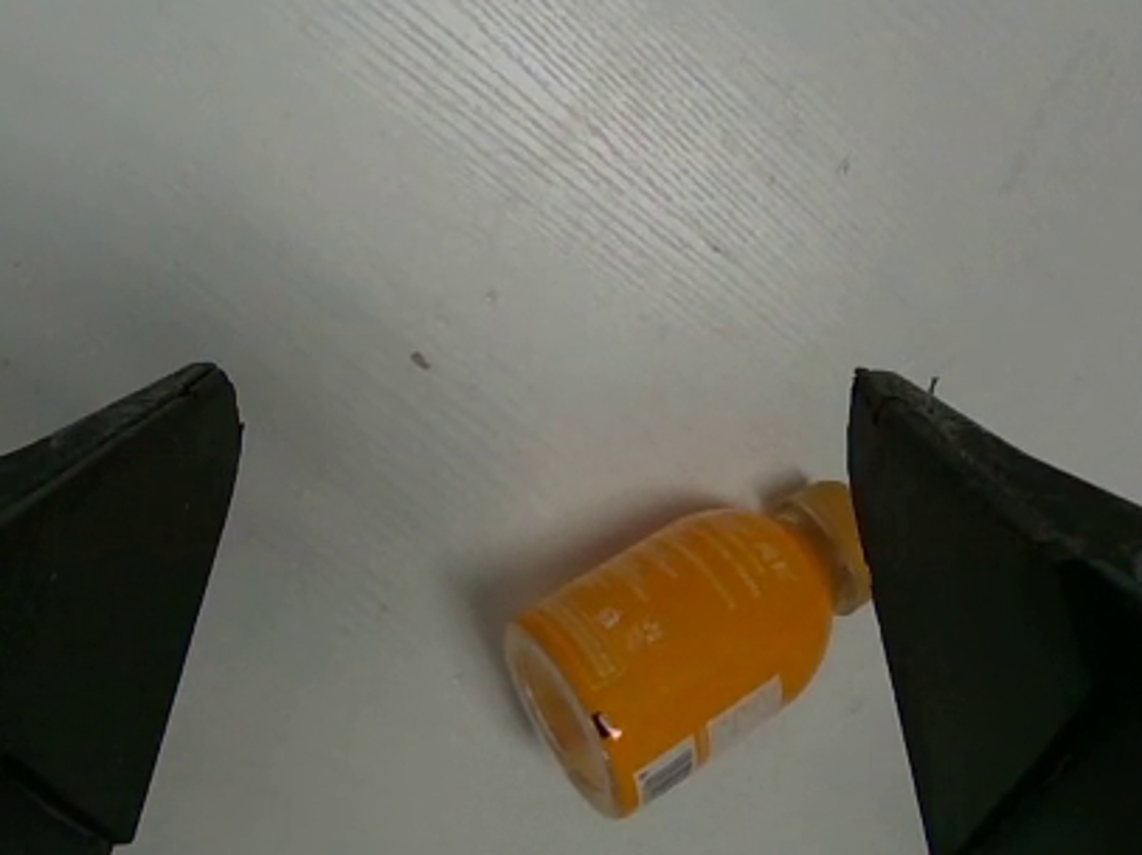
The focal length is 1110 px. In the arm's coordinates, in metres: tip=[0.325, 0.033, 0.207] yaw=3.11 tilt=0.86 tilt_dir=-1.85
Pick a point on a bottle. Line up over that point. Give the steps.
Bottle: pixel (651, 662)
Where the gripper would land: (392, 284)
Offset right in the image ≈ 0.060 m
Offset up in the image ≈ -0.097 m
Image right, in the arm's axes = (cos(yaw), sin(yaw)) = (cos(3.11), sin(3.11)) = (-1.000, 0.032)
Image up, in the arm's axes = (-sin(yaw), cos(yaw)) = (-0.032, -1.000)
Move = offset right × image right + offset up × image up = 0.060 × (-1.000, 0.032) + (-0.097) × (-0.032, -1.000) = (-0.057, 0.099) m
Target = tip + move = (0.325, 0.033) + (-0.057, 0.099) = (0.268, 0.132) m
Length of the move = √((-0.057)² + 0.099²) = 0.114 m
Lined up already (within 0.02 m)? 0.114 ≥ 0.02, so no
